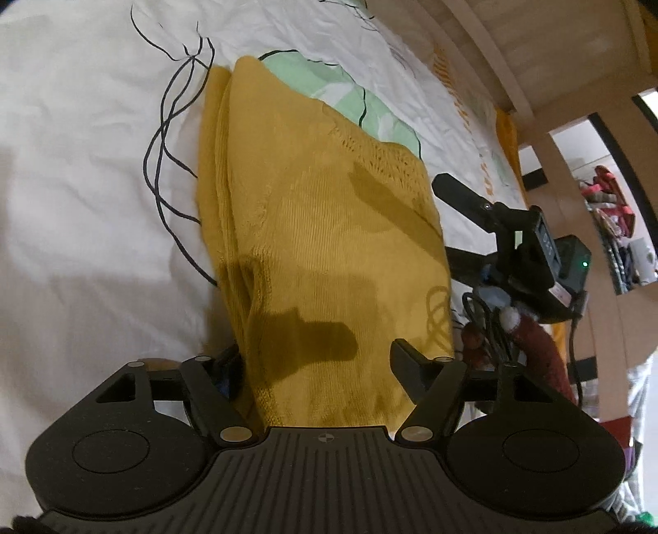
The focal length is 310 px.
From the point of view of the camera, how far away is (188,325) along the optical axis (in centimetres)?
12.3

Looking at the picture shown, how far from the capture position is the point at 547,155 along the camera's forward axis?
0.952 meters

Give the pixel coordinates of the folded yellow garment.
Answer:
(312, 229)

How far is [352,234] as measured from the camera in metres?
0.184

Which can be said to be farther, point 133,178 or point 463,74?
point 463,74

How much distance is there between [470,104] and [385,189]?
853 mm

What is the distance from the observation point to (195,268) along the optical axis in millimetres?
134

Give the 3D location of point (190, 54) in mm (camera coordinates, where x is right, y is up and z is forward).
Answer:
(-97, 160, 163)

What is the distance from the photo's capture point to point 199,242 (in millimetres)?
140

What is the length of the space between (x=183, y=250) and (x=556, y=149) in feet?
4.534

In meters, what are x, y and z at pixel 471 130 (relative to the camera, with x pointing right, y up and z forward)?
(0.390, 0.385, 0.682)

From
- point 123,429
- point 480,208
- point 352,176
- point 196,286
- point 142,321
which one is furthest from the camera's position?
point 352,176

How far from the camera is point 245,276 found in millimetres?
134

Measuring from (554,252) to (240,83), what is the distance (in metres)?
0.238

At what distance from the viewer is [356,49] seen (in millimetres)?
359

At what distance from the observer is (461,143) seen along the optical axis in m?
0.515

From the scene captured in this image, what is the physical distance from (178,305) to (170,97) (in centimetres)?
12.7

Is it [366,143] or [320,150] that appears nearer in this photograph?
[320,150]

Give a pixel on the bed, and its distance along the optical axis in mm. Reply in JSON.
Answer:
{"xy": [82, 164], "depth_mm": 101}
